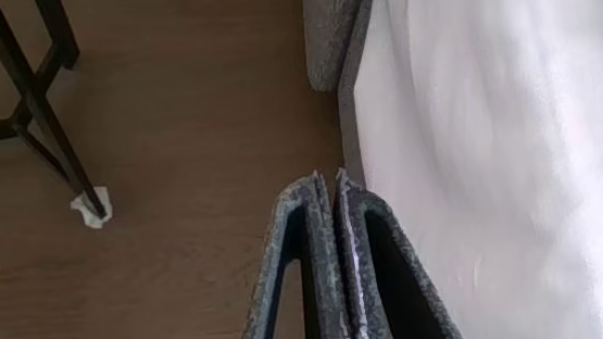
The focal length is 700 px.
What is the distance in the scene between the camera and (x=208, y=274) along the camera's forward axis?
825 millimetres

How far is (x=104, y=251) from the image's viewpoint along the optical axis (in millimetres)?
828

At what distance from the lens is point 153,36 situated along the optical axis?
39.88 inches

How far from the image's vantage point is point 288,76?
0.987m

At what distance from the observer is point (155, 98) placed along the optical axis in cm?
95.2

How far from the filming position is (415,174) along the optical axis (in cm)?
33.3

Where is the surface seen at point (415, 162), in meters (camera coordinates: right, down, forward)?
(0.053, -0.003, 0.332)

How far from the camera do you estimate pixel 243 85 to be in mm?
973

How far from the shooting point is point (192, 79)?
972 millimetres

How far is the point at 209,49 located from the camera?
1.005m
